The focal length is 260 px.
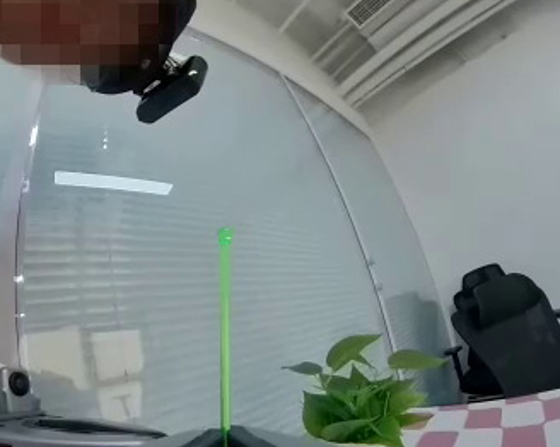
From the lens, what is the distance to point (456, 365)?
1.311 meters

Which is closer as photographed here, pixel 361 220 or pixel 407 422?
pixel 407 422

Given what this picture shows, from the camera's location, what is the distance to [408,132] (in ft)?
7.203

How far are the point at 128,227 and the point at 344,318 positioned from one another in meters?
0.638

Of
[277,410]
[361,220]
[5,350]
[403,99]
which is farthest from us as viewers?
[403,99]

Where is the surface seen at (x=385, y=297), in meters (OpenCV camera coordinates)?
(0.437, 0.283, 1.014)

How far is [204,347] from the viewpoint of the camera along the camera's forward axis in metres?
0.410

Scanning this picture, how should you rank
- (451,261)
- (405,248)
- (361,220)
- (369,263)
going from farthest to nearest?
(451,261)
(405,248)
(361,220)
(369,263)

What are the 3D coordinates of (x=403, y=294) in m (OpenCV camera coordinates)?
(0.600, 0.308, 1.177)

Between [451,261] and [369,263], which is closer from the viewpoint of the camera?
[369,263]

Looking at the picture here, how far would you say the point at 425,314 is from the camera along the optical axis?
4.359 ft

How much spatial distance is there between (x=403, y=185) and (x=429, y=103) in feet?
2.484

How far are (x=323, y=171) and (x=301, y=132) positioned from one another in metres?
0.217

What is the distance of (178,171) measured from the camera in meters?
0.584

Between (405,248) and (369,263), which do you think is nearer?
(369,263)

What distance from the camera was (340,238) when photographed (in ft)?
3.146

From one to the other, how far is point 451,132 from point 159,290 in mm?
2376

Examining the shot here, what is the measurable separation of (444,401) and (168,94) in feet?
5.619

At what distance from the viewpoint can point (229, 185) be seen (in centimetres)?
68.1

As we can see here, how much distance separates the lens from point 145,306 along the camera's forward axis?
1.237 feet

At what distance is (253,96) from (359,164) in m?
0.766

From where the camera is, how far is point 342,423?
215mm

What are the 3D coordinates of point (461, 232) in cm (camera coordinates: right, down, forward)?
(133.9, 0.1, 180.2)
